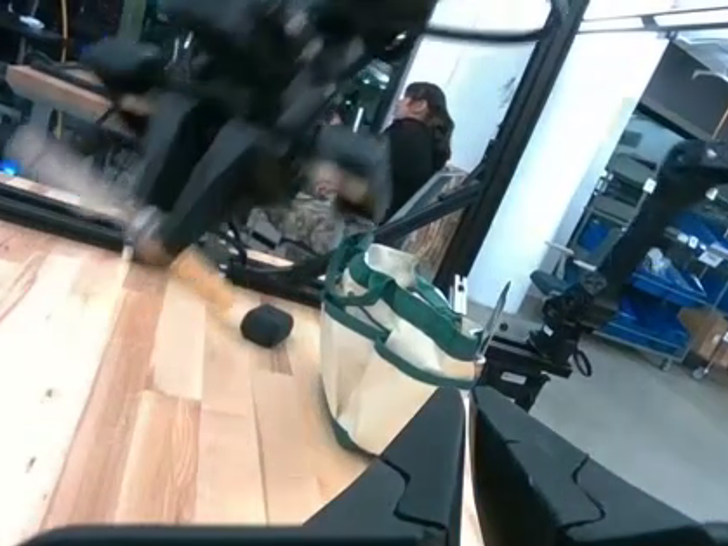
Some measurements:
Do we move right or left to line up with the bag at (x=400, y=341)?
Easy: left.
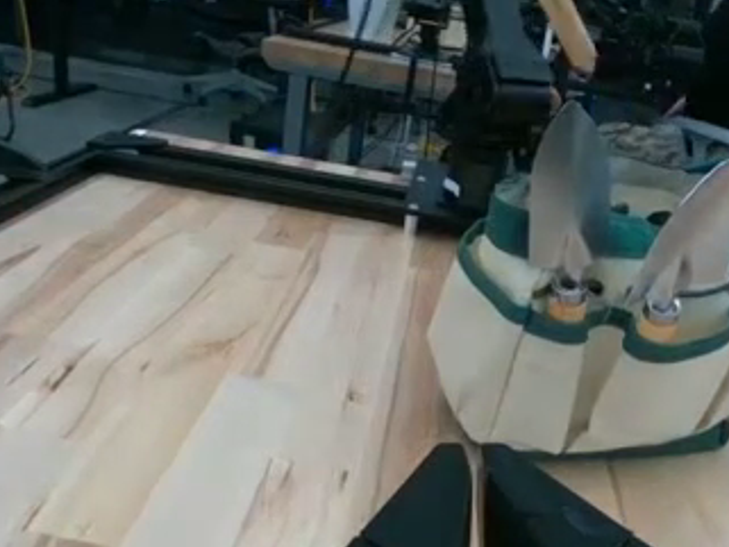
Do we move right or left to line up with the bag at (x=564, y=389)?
Easy: right.
